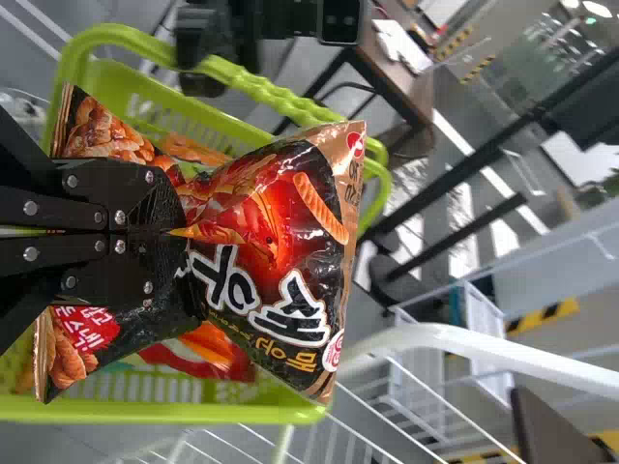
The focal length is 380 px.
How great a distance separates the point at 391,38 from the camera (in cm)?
127.9

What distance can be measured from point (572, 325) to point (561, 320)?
5.2 centimetres

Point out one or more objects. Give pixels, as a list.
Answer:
- snack bag (280, 251)
- basket (221, 414)

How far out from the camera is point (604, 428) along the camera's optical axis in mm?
1303

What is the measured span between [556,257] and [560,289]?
19.2 centimetres

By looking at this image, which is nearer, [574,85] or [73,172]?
[73,172]

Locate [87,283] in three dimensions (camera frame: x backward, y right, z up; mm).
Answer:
(-116, -70, -17)

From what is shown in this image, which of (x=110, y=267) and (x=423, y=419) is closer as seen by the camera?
(x=110, y=267)

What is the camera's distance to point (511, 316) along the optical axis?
6.326 feet

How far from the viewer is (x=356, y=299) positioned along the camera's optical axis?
2026 mm

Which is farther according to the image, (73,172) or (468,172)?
(468,172)

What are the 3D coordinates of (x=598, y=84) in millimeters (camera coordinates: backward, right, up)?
(-1418, 1068, 547)

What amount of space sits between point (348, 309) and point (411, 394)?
1.597ft

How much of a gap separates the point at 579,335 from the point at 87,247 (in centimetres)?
196.2

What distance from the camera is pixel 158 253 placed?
0.150 m

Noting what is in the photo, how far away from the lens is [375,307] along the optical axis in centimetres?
208.9

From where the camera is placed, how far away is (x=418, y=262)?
212.5 centimetres

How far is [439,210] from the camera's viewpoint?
3.346 meters
